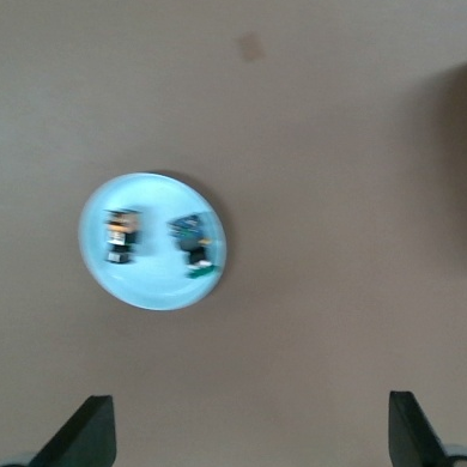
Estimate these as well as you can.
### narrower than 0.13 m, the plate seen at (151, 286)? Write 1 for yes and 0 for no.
0

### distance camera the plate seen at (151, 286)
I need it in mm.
624 mm

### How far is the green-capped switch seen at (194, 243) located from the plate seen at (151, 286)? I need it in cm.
10.4 cm

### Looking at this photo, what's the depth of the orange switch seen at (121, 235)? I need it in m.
0.581 m

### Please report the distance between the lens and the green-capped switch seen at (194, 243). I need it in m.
0.574 m

